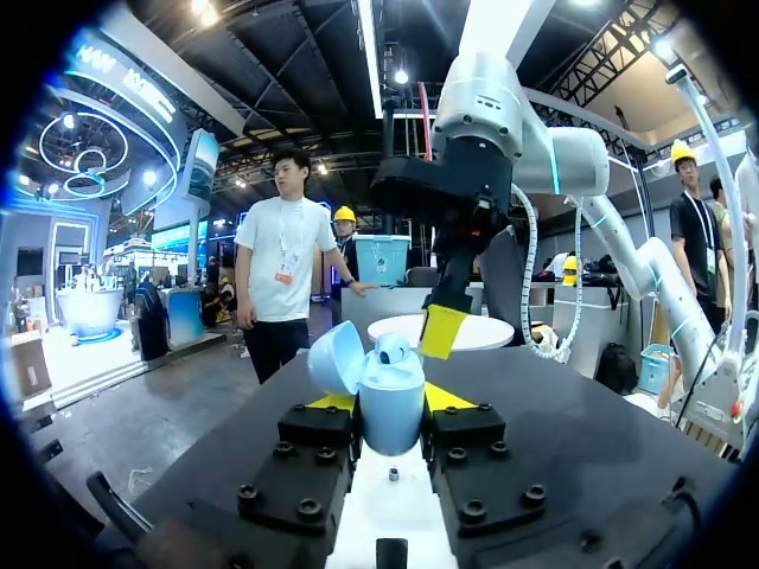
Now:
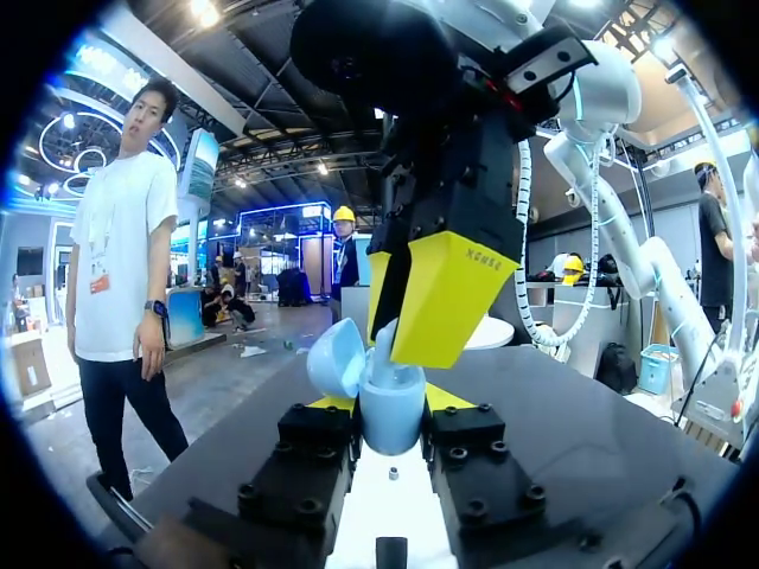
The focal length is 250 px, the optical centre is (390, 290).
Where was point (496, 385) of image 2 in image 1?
[496, 386]
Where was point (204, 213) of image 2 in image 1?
[204, 214]
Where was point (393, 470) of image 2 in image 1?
[393, 470]
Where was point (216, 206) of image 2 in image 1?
[216, 207]
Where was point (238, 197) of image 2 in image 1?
[238, 197]
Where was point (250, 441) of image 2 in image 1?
[251, 441]
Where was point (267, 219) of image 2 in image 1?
hidden
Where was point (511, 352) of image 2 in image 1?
[511, 353]
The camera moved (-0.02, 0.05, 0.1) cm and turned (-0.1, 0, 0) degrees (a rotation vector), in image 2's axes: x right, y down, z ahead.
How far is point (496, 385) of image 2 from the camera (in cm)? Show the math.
Match in image 1: (496, 386)
Lens distortion: too large to triangulate
Depth by eye ~ 42.4 cm
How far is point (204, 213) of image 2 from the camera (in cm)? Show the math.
Match in image 1: (204, 214)
Lens distortion: too large to triangulate
Depth by eye ~ 282.9 cm
